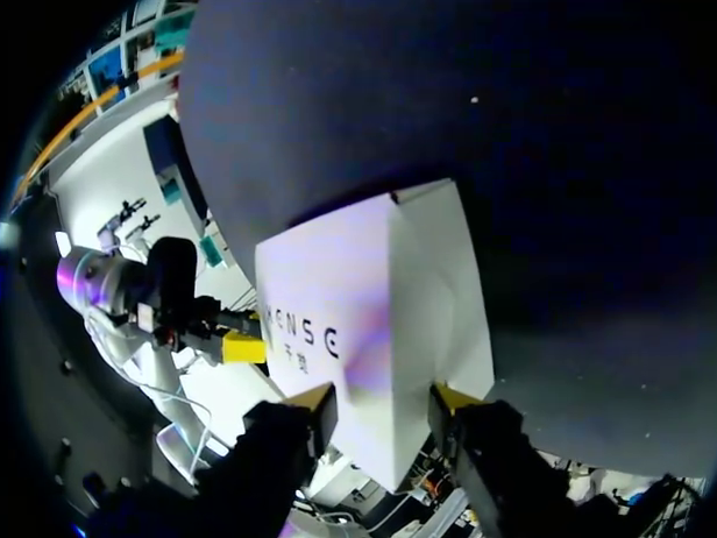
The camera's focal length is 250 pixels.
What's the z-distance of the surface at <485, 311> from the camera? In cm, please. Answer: ~12.1 centimeters.
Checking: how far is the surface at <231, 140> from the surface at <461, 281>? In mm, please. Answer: ~310 millimeters.
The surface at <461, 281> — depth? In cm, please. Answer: ~10.4 centimeters.
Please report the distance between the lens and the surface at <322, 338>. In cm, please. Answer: ~13.1 centimeters.
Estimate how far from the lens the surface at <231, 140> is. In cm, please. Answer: ~25.0 centimeters.
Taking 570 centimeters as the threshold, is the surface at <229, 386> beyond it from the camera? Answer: No.
